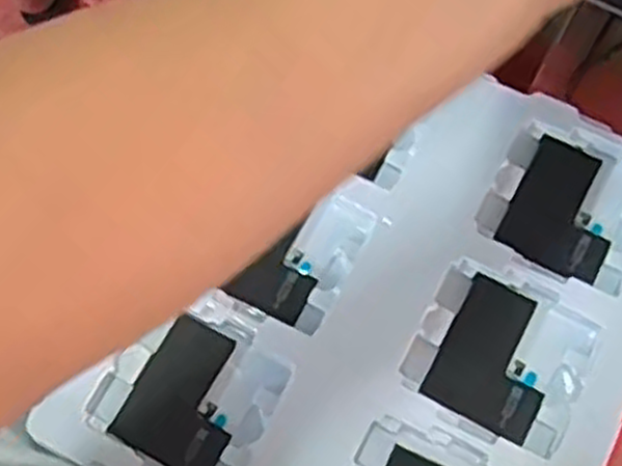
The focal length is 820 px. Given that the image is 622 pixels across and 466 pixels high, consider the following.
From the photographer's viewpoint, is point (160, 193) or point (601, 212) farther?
point (601, 212)

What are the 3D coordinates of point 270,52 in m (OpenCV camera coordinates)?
(-0.010, -0.043, 0.193)

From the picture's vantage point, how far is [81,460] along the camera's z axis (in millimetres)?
433

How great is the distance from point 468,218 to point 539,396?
107mm

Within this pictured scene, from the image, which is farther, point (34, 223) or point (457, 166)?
point (457, 166)

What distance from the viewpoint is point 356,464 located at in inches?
17.03

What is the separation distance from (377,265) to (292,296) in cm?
5.2

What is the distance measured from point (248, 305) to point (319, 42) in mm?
285

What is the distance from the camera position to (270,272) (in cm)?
47.5

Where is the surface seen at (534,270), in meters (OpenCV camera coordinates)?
(0.126, 0.021, 0.468)

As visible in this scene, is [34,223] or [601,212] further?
[601,212]

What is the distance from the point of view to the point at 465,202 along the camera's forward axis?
48.1 cm

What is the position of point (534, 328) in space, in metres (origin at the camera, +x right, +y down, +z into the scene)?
(0.125, 0.053, 0.462)

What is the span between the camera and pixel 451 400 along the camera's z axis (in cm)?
44.8

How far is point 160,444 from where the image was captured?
0.441 meters

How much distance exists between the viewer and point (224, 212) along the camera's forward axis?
0.662ft

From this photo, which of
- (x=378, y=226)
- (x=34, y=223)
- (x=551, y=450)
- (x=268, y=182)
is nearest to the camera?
(x=34, y=223)

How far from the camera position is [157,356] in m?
0.456

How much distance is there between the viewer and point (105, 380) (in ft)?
1.467

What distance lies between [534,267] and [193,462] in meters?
0.218

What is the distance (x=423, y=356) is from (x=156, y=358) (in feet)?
0.488

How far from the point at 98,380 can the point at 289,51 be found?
0.990 feet

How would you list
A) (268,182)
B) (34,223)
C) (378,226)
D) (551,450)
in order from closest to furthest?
(34,223)
(268,182)
(551,450)
(378,226)
